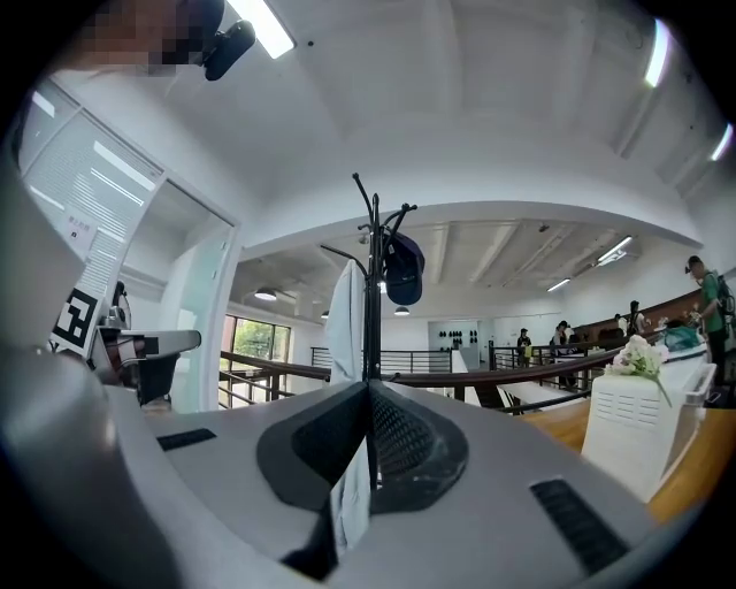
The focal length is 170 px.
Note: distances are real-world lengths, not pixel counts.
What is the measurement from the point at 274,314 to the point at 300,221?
4121 mm

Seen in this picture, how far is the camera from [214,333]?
130.4cm

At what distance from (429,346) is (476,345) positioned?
6.336ft

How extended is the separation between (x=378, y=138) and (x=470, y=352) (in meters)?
6.971

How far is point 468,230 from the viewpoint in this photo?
3.471 metres

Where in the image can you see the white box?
(627, 427)

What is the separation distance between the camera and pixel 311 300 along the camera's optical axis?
4.919 metres

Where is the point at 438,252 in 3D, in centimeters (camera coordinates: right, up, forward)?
(182.5, 113.5, 433.5)

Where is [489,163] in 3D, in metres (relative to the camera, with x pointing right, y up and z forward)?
(1.063, 1.169, 1.140)

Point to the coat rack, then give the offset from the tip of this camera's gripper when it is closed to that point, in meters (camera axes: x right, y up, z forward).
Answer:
(372, 299), offset (0.015, 0.041, 0.413)

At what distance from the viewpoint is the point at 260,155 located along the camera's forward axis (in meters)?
1.765

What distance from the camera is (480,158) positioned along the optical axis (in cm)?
118.9

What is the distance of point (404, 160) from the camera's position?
1431 mm

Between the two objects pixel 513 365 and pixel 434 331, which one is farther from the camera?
pixel 434 331

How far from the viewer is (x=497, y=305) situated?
5345mm

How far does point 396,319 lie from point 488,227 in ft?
13.992

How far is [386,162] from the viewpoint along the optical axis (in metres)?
1.484

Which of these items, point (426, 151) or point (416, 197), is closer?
point (416, 197)

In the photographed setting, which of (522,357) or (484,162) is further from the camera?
(522,357)
